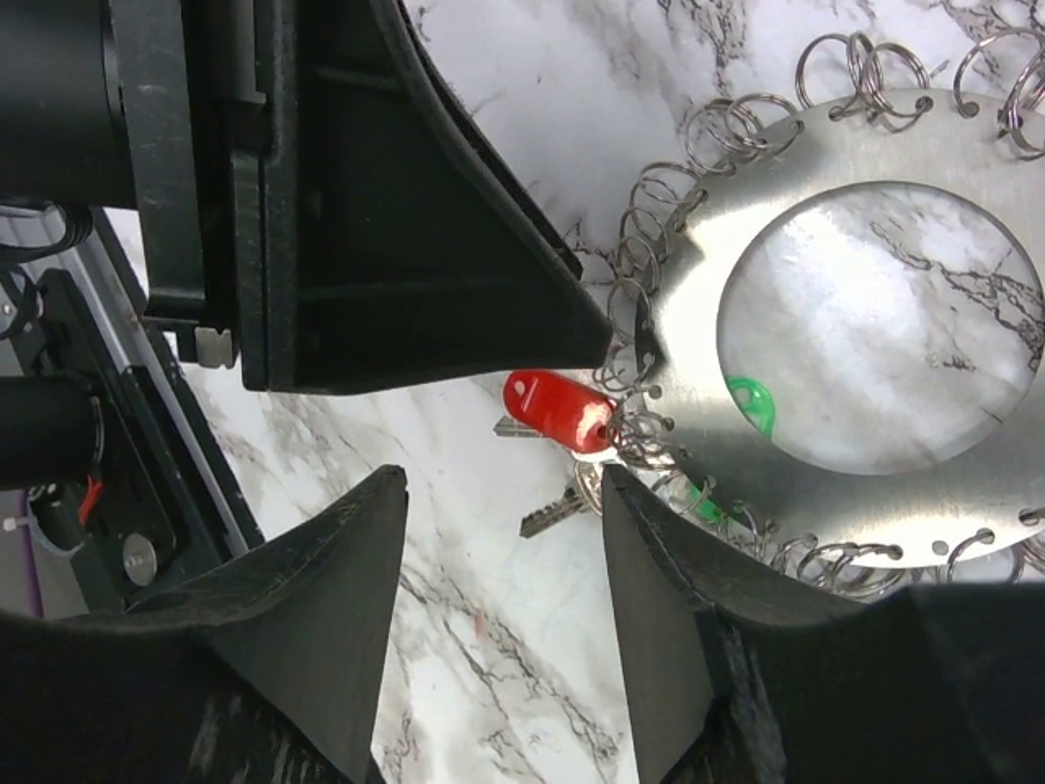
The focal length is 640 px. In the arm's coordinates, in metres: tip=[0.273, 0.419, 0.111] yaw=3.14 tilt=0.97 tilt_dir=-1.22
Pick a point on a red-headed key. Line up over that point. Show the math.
Red-headed key: at (567, 412)
Going straight down, the gripper lands at: (627, 450)
Gap right in the image ≈ -0.020 m
Gap up in the image ≈ 0.014 m
Image right, in the arm's axes = (cos(yaw), sin(yaw)) = (cos(3.14), sin(3.14)) = (-1.000, 0.002)
Image up, in the arm's axes = (-sin(yaw), cos(yaw)) = (-0.002, -1.000)
Move = gap right × image right + gap up × image up = -0.020 × (-1.000, 0.002) + 0.014 × (-0.002, -1.000) = (0.020, -0.014) m
Goal = tip + move = (0.273, 0.419) + (0.020, -0.014) = (0.293, 0.405) m
Length of the move = √(0.020² + (-0.014)²) = 0.024 m
Lined up already (within 0.02 m)? 0.024 ≥ 0.02, so no
